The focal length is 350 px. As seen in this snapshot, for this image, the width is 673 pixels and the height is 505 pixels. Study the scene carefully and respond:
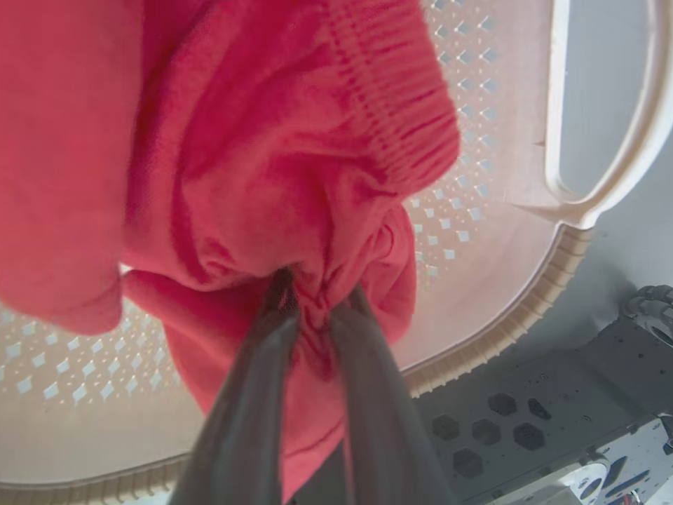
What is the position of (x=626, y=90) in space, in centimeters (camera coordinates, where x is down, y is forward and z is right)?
(-14.7, 31.0, 26.3)

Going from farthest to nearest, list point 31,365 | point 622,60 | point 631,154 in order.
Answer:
point 622,60
point 31,365
point 631,154

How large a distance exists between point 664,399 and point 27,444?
1.687 ft

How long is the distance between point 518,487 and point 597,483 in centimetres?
10.5

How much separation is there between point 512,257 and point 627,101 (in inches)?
10.16

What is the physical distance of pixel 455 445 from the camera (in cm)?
34.5

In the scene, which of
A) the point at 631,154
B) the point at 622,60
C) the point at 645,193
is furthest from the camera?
the point at 645,193

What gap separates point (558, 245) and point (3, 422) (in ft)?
0.898

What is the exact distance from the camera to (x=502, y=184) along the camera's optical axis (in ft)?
0.633

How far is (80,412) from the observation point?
0.542 ft

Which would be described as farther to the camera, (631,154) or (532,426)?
(532,426)

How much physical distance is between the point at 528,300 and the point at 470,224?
5.6cm

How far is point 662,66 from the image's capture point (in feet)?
0.366

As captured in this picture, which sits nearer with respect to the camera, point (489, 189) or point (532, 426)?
point (489, 189)

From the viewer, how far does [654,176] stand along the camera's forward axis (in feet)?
1.203

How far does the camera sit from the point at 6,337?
15.9 cm

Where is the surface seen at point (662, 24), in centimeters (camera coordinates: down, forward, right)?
(-7.2, 10.5, 10.3)

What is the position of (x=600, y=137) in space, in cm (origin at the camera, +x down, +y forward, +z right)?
(-11.0, 32.8, 25.0)

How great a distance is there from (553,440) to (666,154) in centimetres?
31.3

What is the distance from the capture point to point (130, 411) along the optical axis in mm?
173

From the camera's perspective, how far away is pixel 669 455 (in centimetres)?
37.1

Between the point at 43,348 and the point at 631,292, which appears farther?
the point at 631,292

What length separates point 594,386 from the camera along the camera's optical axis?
38.0 cm
